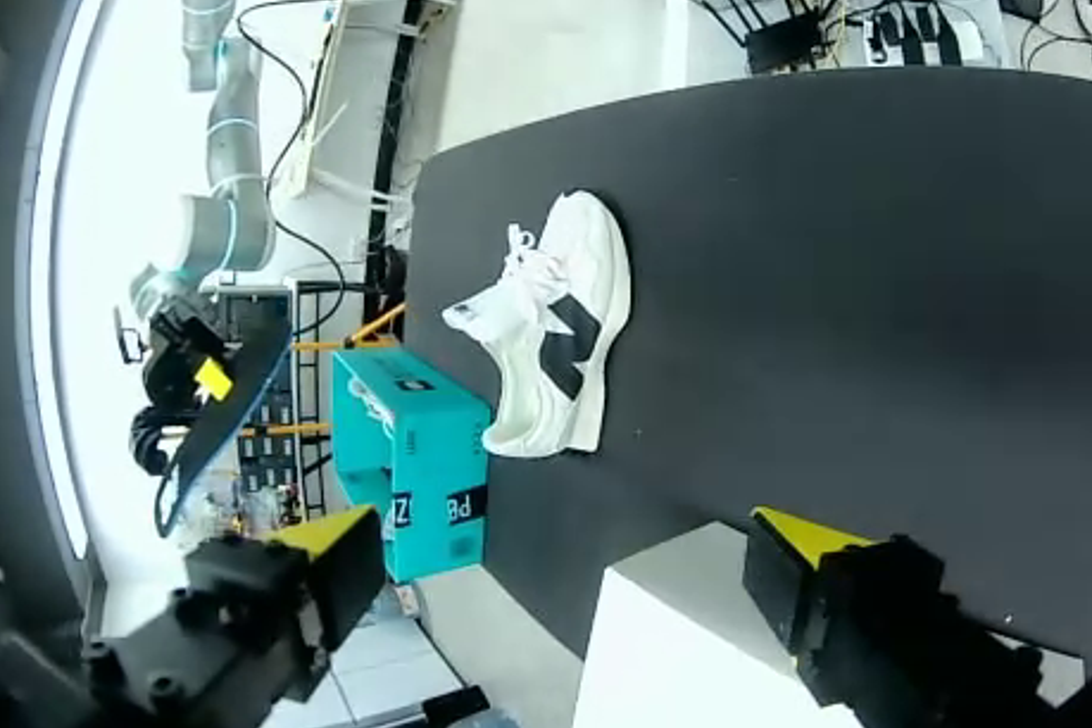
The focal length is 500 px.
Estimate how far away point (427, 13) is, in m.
3.037
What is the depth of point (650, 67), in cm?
148.6
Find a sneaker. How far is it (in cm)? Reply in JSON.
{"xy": [550, 322], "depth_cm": 49.4}
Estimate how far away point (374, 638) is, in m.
2.918
